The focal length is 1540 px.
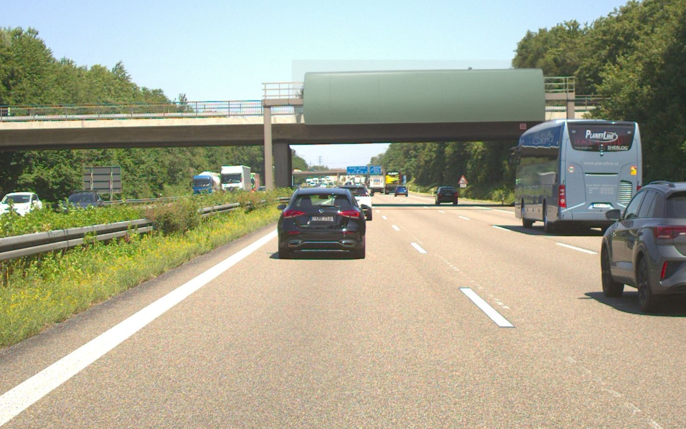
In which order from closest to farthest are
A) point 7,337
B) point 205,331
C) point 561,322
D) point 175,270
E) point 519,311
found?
point 7,337
point 205,331
point 561,322
point 519,311
point 175,270

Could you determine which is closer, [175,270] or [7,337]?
[7,337]

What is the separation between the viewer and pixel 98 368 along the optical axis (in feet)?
41.5

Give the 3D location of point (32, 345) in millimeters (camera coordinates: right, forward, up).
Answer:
(-2958, 14675, -1240)

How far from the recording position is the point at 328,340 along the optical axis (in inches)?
590

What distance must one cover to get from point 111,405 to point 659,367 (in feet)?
15.9

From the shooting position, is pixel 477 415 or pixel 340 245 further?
pixel 340 245

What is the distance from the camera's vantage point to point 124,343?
1466cm

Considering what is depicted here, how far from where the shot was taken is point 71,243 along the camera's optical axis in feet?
81.7

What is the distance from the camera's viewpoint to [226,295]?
20.6 meters

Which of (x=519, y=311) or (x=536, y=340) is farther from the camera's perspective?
(x=519, y=311)

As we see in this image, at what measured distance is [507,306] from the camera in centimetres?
1927

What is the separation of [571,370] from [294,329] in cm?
421

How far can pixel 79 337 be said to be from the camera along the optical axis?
15.1 m

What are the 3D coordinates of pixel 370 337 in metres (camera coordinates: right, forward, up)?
(0.27, 15.32, -1.22)

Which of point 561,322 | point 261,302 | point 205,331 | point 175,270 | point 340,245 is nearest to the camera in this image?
point 205,331

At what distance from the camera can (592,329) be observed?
1639cm

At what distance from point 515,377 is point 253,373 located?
210cm

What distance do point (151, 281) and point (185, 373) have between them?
10.4 m

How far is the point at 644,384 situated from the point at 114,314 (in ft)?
25.8

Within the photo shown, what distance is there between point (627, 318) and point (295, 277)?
8.79 metres

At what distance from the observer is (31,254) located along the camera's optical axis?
2183 centimetres

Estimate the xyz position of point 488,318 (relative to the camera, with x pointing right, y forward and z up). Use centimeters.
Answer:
(167, 1762, -118)
